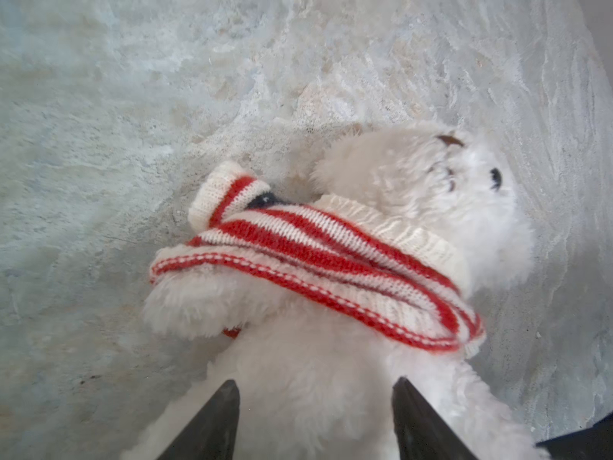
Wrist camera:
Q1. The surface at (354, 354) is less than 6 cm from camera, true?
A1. No

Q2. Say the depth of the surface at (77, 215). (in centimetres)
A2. 15.4 cm

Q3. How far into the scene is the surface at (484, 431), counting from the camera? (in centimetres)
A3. 10.5 cm

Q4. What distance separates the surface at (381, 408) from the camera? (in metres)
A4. 0.091 m

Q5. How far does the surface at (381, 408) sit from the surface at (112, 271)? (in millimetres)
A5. 159 mm

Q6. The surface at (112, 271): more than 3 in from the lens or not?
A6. Yes

